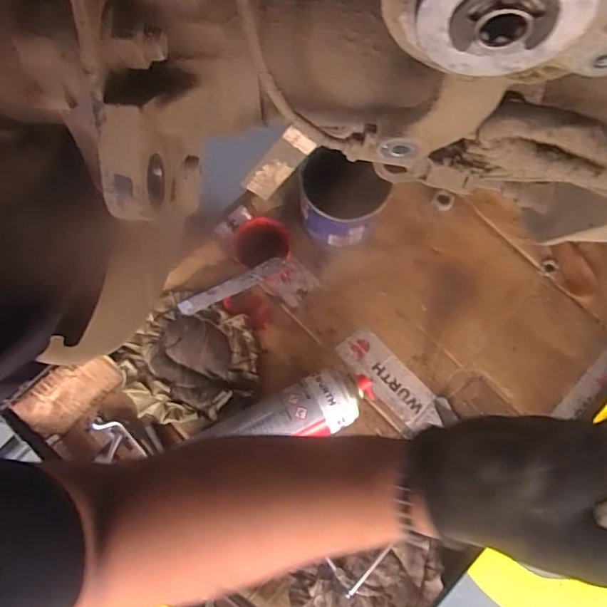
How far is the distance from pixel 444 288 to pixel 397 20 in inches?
19.70

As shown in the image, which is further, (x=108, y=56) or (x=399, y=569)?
(x=399, y=569)

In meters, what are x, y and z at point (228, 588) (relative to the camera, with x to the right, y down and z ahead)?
(-0.047, 0.179, 0.321)

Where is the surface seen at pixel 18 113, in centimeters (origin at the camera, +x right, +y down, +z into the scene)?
(-14.6, -9.8, 26.3)

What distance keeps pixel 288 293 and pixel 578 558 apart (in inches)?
16.96

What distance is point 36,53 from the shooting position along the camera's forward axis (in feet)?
0.62

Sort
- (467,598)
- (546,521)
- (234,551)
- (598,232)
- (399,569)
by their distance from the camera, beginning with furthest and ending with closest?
(467,598), (399,569), (598,232), (234,551), (546,521)

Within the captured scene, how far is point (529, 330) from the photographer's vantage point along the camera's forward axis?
60.8 centimetres

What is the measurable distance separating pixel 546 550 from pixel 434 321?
38.5cm

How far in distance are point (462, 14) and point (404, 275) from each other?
49.8 centimetres

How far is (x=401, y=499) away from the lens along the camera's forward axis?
0.899 feet

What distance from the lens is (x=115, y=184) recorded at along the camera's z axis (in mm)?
209

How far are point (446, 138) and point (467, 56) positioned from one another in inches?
2.51

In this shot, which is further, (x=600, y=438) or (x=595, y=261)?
(x=595, y=261)

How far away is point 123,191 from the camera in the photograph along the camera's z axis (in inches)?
8.26

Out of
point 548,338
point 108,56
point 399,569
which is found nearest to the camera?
point 108,56

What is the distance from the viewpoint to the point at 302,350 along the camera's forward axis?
1.974ft

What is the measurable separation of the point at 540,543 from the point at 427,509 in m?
0.06

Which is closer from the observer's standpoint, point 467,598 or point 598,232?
point 598,232

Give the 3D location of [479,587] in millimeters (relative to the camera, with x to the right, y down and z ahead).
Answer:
(439, 706, 1273)

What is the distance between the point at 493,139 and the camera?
0.20 m

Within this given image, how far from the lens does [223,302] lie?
23.43 inches

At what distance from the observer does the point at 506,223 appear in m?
0.65
